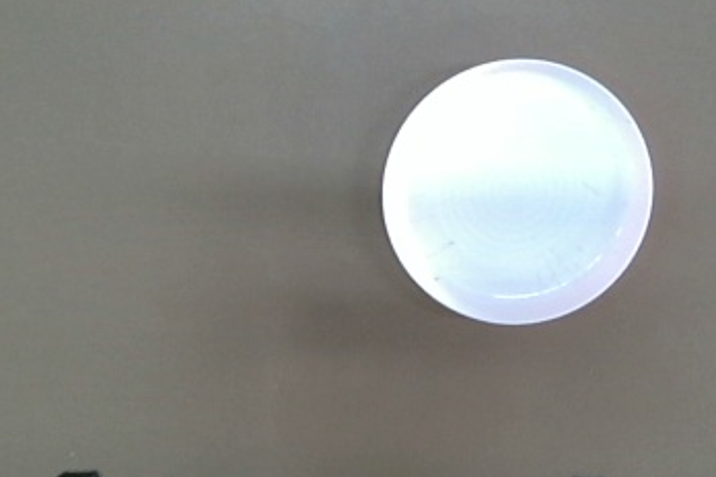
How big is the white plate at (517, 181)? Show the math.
Actual size ≈ 18.4 cm
Edge pixels: (383, 192), (651, 192)
Apparent size = 651 - 383 = 268 px
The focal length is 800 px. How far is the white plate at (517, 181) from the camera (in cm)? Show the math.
Distance = focal length · actual size / apparent size = 800 · 18.4 / 268 = 54.9 cm
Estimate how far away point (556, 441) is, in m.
0.601
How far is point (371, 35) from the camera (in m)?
0.542
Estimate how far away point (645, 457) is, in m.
0.604
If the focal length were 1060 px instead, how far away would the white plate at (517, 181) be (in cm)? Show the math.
Distance = focal length · actual size / apparent size = 1060 · 18.4 / 268 = 72.8 cm
